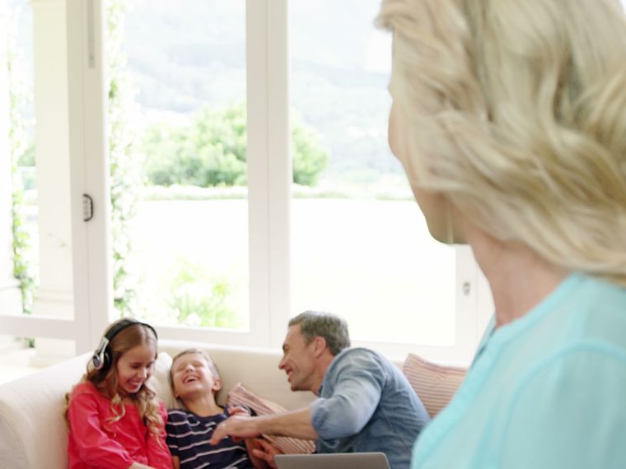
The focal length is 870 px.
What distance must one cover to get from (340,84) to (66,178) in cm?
155

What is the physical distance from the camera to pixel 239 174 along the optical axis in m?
3.99

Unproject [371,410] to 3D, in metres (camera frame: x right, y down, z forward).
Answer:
(0.17, 0.51, 2.51)

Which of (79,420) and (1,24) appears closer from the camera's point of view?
(79,420)

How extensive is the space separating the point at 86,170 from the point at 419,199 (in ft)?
12.0

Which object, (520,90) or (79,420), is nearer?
(520,90)

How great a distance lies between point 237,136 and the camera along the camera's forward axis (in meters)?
3.99

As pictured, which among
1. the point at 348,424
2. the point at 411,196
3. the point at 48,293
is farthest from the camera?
the point at 48,293

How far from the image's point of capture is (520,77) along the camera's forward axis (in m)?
0.70

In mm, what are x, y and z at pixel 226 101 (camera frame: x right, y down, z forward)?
(-393, -609, 4009)

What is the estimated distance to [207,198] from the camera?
4.09 meters

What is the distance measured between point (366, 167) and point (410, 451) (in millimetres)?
1529

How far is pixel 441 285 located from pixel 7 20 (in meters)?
2.64

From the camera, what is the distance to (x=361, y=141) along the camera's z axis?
382 centimetres

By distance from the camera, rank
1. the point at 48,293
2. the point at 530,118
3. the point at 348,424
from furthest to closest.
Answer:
the point at 48,293 → the point at 348,424 → the point at 530,118

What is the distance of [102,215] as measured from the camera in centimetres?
424

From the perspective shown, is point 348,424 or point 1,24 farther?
point 1,24

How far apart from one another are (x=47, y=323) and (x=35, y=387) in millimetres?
1728

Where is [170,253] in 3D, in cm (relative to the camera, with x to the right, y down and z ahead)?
(-69, 9, 422)

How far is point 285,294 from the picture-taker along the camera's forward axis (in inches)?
153

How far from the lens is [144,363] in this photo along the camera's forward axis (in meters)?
2.87

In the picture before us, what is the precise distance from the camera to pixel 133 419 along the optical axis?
2.88 meters

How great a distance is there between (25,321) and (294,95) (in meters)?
1.86
